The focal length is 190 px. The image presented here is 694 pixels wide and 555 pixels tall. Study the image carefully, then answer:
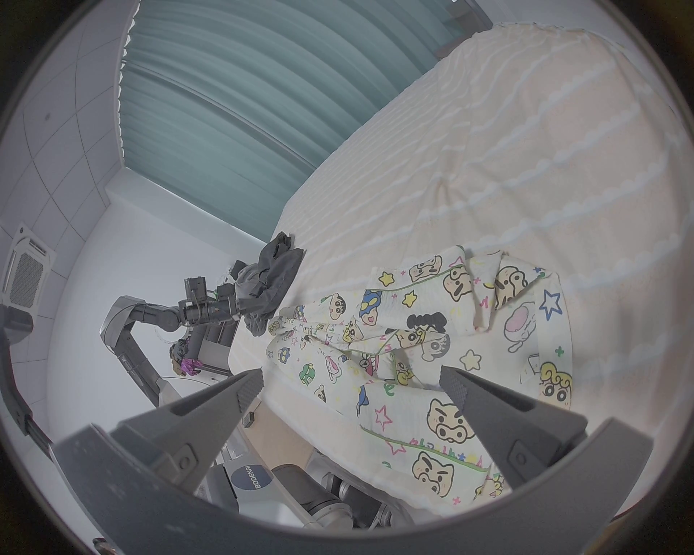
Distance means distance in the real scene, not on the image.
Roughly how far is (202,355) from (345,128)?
301.1cm

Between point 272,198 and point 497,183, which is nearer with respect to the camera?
point 497,183

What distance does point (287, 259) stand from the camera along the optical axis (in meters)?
0.67

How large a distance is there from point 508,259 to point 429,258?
11.0cm

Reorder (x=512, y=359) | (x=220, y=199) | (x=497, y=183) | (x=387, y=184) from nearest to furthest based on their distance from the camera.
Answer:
(x=512, y=359)
(x=497, y=183)
(x=387, y=184)
(x=220, y=199)

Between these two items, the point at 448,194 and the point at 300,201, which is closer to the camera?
the point at 448,194

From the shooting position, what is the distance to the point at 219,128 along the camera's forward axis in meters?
1.21

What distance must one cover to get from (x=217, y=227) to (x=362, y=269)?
112.50 inches

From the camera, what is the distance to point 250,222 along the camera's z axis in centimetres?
240.3

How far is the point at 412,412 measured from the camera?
0.16 m

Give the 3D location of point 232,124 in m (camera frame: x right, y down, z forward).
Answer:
(-0.989, -1.332, 1.188)

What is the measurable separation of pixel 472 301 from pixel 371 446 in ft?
0.65

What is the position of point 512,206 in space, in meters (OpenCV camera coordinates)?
(0.203, -0.086, 0.174)

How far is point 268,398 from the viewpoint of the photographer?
17.81 inches

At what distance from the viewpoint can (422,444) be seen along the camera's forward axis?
13.7 cm

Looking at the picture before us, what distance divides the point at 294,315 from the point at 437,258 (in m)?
0.40

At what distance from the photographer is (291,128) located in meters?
1.26

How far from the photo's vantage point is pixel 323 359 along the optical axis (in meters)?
0.33

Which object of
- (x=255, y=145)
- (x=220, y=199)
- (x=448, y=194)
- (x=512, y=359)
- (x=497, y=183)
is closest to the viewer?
(x=512, y=359)

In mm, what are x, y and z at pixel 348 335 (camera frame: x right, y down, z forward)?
(3, 90, 281)

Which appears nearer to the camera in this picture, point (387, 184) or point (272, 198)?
point (387, 184)

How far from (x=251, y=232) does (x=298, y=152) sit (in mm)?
1601

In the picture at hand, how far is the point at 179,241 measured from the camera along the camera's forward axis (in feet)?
6.73
